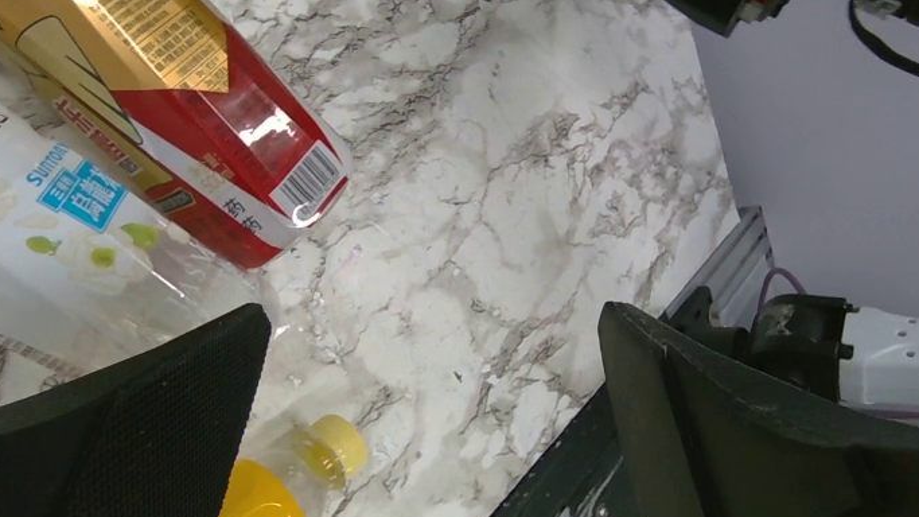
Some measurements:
The gap between the jaw tips and the yellow bottle is about 13.2 centimeters.
